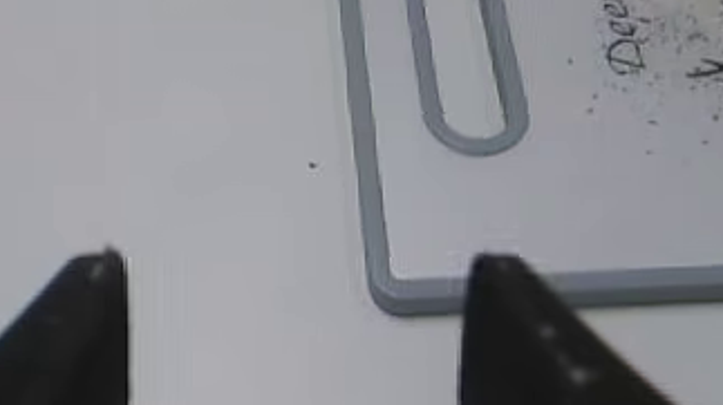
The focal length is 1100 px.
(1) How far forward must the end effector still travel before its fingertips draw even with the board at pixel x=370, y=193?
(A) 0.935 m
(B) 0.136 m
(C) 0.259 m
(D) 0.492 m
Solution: (C)
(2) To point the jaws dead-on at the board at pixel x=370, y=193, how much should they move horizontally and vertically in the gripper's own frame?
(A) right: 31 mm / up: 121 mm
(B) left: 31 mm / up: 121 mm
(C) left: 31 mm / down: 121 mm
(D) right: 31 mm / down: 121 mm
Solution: (D)
